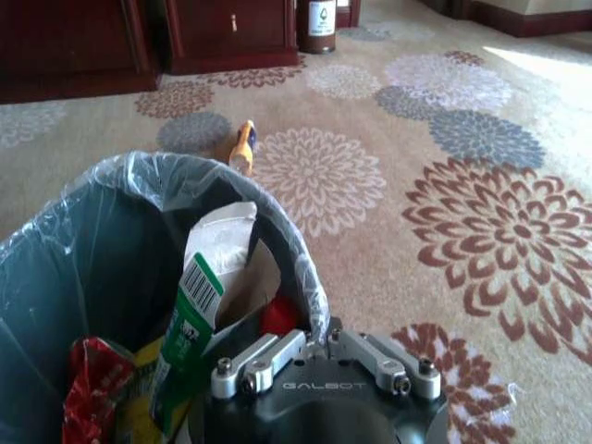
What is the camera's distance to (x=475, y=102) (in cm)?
121.4

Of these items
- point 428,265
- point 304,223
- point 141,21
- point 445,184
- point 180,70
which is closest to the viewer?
point 428,265

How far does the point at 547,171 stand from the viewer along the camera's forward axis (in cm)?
90.5

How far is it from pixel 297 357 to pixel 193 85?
1.339 meters

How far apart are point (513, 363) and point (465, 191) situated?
41.0 centimetres

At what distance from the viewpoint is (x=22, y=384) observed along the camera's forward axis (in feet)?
0.622

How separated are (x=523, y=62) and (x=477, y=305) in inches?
56.28

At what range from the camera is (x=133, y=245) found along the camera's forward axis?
23.6cm

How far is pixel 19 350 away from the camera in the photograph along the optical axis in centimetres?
18.7

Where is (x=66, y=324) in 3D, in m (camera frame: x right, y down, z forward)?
(-0.166, 0.052, 0.212)

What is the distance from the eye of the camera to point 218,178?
224 mm

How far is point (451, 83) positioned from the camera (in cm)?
133.7

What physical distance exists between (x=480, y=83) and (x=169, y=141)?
4.308 feet

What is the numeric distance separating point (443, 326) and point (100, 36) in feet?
4.499

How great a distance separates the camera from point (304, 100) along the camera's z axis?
120.6 centimetres

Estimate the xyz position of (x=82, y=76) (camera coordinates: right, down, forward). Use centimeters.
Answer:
(-86.8, -45.2, 119.3)

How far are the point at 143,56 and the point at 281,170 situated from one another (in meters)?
0.745

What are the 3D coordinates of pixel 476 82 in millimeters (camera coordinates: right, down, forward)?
(796, -488, 1350)

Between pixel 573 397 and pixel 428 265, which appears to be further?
pixel 428 265

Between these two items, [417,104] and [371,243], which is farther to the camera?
[417,104]

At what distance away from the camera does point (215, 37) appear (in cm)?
135.0

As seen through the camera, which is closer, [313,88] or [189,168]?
[189,168]

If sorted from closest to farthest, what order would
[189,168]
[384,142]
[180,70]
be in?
[189,168]
[384,142]
[180,70]
